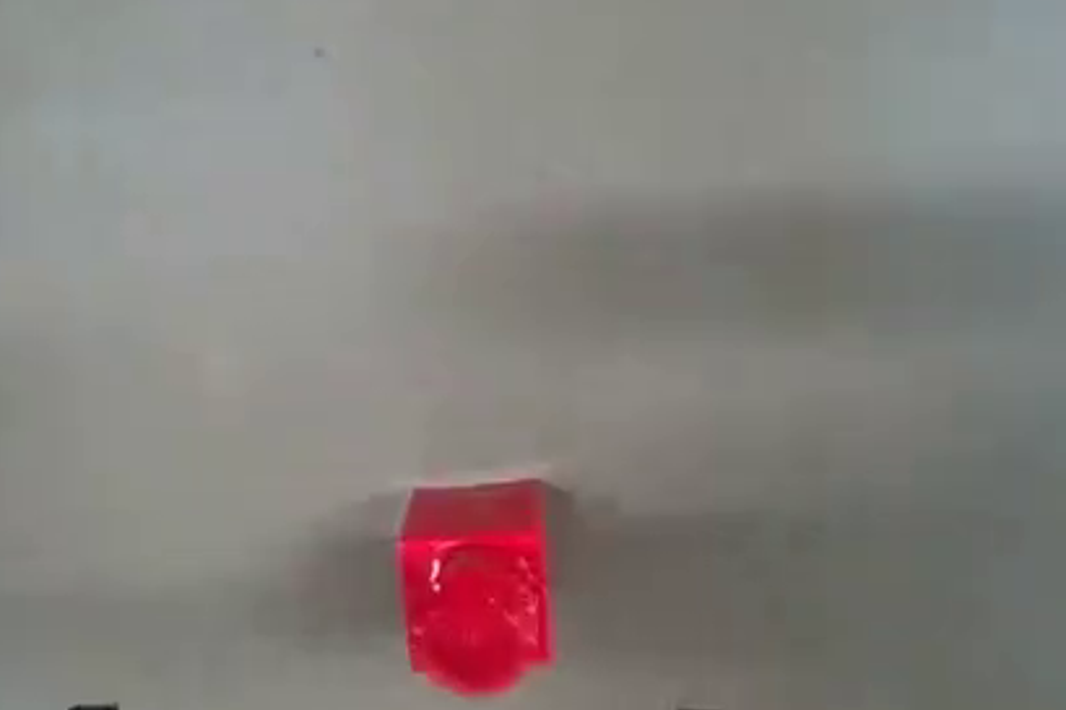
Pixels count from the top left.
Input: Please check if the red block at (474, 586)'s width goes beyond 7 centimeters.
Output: Nope
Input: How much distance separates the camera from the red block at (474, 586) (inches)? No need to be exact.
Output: 8 inches from the camera.
